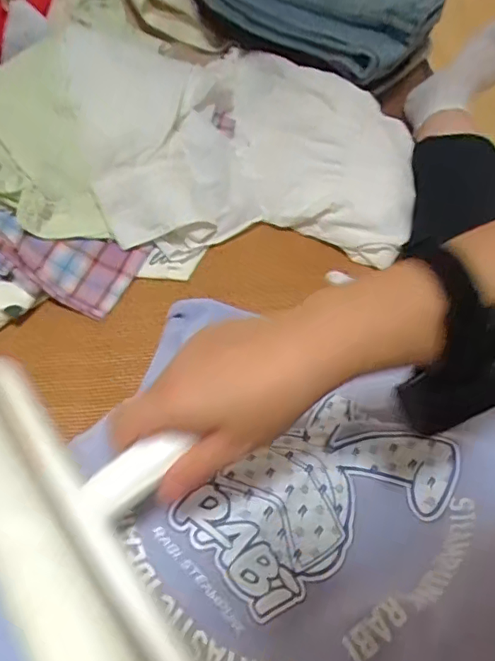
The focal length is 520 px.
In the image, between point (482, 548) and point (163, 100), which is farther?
point (163, 100)

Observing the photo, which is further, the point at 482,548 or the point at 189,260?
the point at 189,260

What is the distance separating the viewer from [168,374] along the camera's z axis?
0.931ft

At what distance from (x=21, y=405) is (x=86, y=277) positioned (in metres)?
0.345

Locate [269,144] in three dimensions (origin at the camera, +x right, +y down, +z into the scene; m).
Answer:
(0.029, -0.252, 0.710)

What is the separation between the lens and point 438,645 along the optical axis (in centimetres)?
29.0

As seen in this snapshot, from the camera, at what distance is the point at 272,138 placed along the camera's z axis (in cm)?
72.0

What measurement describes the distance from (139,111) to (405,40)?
0.407m

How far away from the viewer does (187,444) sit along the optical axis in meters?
0.279

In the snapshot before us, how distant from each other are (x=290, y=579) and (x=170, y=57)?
2.369 ft

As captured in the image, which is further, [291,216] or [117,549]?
[291,216]

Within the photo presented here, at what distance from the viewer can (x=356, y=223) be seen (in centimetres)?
67.6

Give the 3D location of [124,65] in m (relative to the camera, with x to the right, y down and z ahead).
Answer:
(-0.168, -0.363, 0.717)

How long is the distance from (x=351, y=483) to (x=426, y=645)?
114mm

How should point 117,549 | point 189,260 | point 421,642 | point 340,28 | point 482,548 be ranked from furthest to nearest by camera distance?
point 340,28, point 189,260, point 482,548, point 421,642, point 117,549

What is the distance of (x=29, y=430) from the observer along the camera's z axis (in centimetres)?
31.0

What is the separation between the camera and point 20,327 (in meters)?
0.608

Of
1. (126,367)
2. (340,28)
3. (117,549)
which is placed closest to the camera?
(117,549)

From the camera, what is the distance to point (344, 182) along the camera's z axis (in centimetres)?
69.7

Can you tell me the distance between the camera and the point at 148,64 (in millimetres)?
744

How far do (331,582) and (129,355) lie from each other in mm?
351

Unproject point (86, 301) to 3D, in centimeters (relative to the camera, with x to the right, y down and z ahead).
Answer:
(-19.4, -3.5, 63.0)

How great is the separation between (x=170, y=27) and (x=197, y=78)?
0.181 meters
